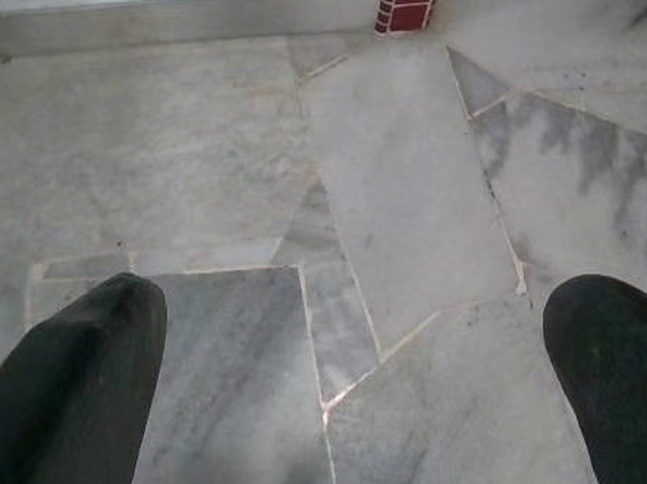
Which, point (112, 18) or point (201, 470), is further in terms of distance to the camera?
point (112, 18)

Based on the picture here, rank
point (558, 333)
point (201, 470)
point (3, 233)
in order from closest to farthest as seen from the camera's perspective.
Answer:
point (558, 333) → point (201, 470) → point (3, 233)

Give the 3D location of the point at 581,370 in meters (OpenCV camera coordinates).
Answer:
(0.039, 0.020, 0.090)

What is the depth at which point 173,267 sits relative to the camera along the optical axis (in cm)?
70.8

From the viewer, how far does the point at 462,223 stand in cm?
73.4

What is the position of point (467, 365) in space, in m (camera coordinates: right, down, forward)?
(0.164, 0.142, 0.675)

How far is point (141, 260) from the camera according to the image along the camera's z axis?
709 mm

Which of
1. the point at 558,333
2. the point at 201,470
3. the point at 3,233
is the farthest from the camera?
the point at 3,233

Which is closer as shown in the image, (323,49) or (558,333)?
(558,333)

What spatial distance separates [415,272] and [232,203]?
0.784ft

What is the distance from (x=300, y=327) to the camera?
2.251 ft

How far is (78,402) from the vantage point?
0.064m

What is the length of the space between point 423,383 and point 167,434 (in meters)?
0.290

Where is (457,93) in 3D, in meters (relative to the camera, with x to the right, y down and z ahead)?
(0.175, -0.194, 0.791)

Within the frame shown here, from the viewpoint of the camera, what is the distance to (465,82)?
797 millimetres

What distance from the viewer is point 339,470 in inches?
24.87

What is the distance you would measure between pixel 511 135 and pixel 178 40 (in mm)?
456

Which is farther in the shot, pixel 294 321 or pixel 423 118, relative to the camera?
pixel 423 118

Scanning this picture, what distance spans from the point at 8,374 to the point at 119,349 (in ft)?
0.048

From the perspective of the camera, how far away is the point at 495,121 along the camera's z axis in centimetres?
78.1

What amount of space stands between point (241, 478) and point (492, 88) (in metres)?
0.577

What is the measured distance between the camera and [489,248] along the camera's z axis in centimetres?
72.4

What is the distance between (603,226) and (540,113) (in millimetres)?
168
